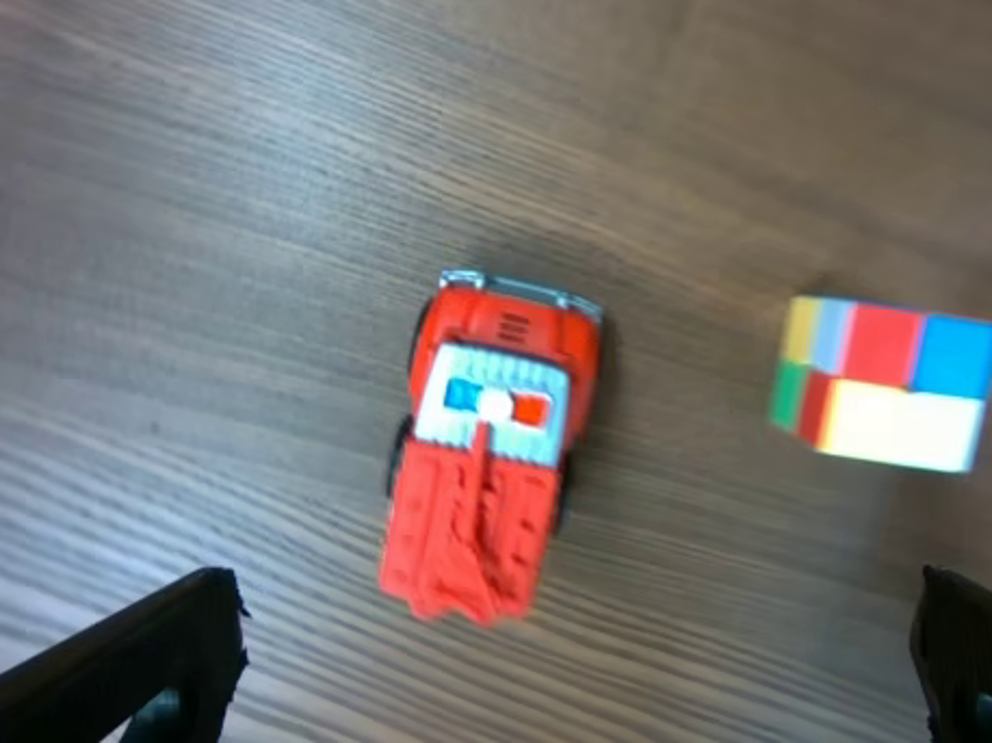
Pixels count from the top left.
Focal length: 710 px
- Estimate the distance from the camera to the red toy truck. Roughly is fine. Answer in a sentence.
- Relative to the camera, the red toy truck sits at a depth of 0.21 m.
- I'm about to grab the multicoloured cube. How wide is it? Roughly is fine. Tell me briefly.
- Edge to edge, the multicoloured cube spans 0.05 m.
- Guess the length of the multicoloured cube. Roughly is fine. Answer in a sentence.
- The object referred to as the multicoloured cube is roughly 0.07 m long.
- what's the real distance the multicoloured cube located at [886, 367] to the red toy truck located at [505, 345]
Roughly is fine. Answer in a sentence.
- The straight-line distance between the multicoloured cube located at [886, 367] and the red toy truck located at [505, 345] is 0.12 m.
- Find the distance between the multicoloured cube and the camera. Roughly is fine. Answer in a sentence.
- The z-distance from the camera to the multicoloured cube is 0.22 m.
